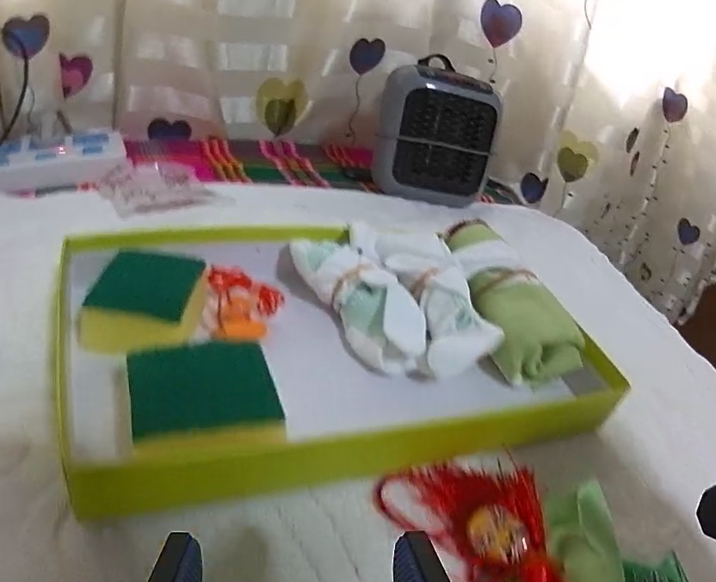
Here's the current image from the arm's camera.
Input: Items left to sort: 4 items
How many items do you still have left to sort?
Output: I have 4 items left to sort.
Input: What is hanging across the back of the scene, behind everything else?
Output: A patterned curtain
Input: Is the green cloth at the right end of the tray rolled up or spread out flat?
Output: The green cloth is rolled up.
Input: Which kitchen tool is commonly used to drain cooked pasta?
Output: A colander
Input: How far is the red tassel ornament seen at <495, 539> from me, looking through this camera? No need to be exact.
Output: 7 in
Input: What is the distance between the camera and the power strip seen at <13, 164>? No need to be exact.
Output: 15 in
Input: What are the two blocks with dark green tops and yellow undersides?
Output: Scouring sponges
